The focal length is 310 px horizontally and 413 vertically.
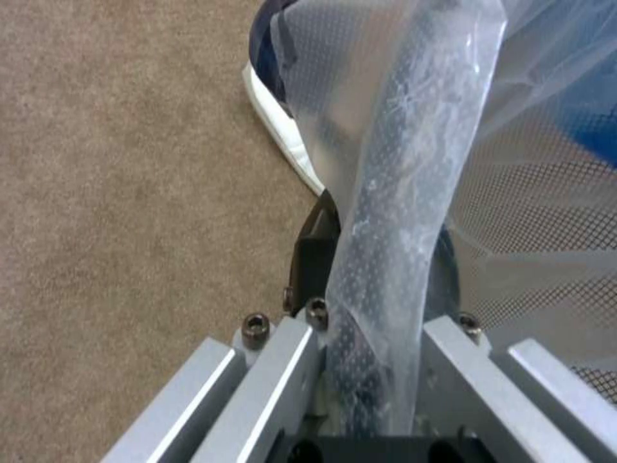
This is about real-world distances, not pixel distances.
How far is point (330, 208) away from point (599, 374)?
17.8 centimetres

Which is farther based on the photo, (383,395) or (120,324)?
(120,324)

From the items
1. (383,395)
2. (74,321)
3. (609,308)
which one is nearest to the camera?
(383,395)

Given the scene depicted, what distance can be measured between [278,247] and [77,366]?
0.253 m

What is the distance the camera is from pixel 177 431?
62mm

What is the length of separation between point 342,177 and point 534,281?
0.172m

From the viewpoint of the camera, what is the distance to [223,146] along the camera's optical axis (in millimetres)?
448

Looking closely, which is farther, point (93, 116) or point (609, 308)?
point (93, 116)

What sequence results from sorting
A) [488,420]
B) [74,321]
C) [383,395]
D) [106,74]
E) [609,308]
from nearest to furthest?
[488,420], [383,395], [609,308], [74,321], [106,74]

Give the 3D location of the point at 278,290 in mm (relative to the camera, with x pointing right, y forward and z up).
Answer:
(-40, 437, -59)

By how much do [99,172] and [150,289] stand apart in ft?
0.391

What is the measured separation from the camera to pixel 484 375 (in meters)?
0.070

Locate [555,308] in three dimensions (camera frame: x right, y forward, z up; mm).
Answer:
(161, 201, -36)

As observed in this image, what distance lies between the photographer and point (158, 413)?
6.6 cm

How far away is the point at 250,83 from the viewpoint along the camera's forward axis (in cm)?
45.6

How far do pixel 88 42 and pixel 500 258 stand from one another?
1.611ft

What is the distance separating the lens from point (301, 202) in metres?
0.482

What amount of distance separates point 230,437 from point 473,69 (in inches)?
3.51

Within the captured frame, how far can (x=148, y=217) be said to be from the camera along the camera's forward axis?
14.97 inches

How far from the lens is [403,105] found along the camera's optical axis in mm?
84

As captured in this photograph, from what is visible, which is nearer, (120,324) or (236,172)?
(120,324)

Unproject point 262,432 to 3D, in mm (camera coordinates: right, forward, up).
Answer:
(-9, 62, -30)

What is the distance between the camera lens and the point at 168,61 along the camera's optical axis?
0.432m
